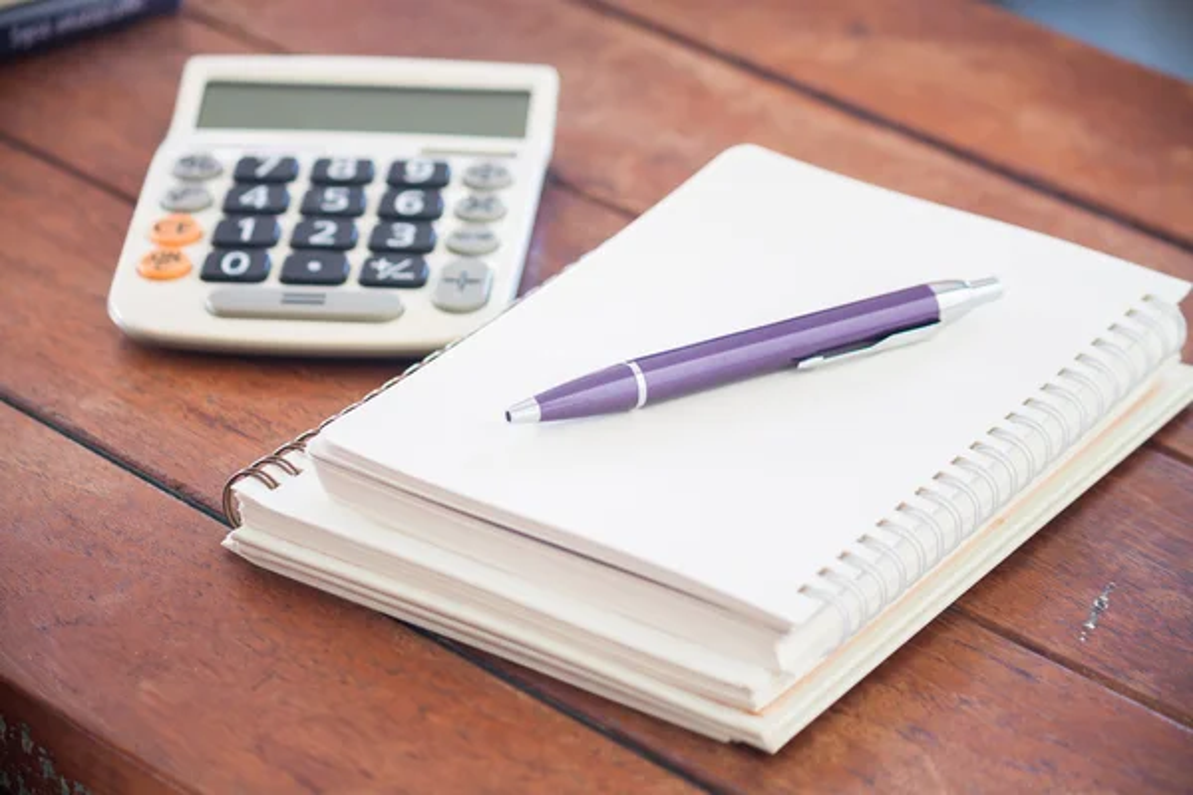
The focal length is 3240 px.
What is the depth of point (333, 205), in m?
0.919
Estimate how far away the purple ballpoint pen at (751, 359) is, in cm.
83.0
